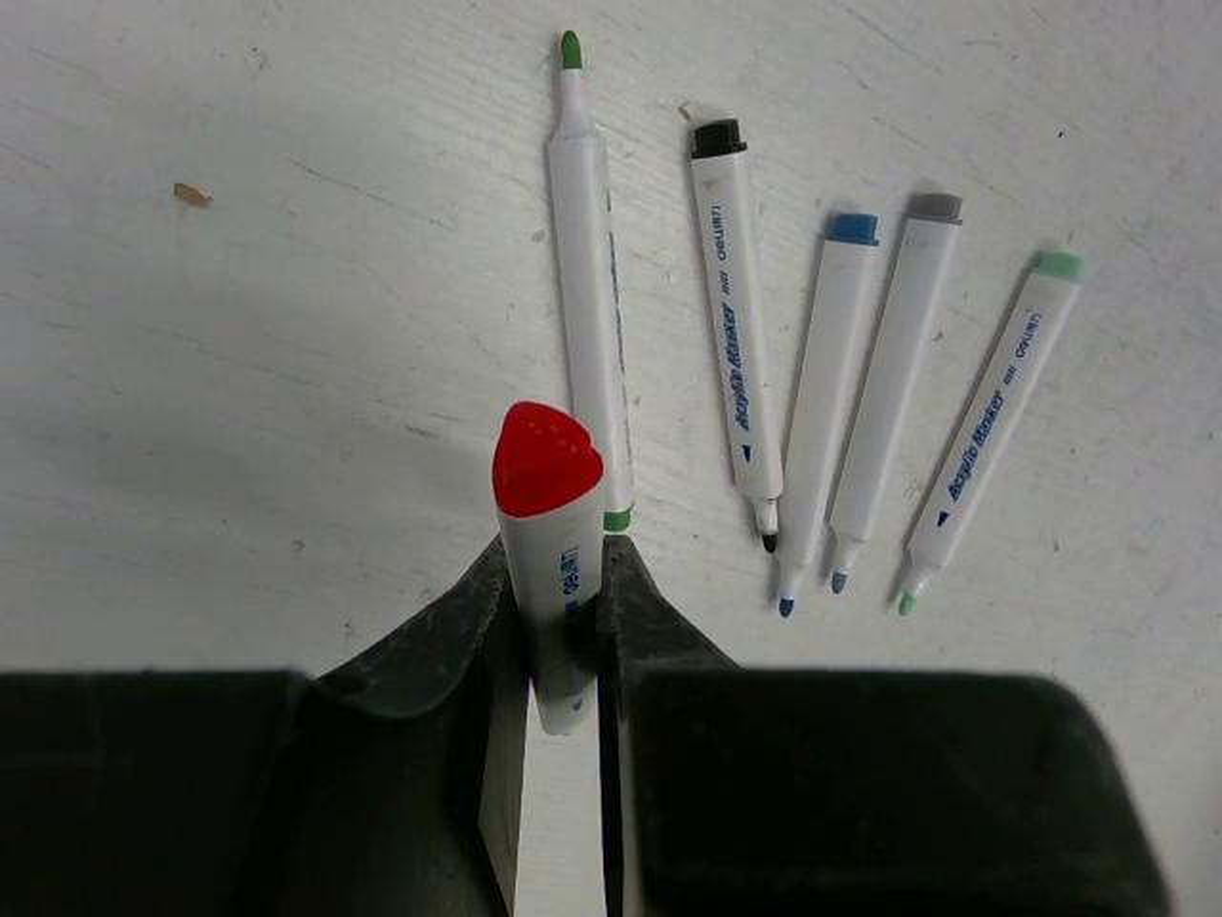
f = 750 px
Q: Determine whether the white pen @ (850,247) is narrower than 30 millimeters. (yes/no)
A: Yes.
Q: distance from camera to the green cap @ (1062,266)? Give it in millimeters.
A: The green cap @ (1062,266) sits about 200 millimeters away.
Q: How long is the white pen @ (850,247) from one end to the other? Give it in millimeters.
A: I make the white pen @ (850,247) about 111 millimeters.
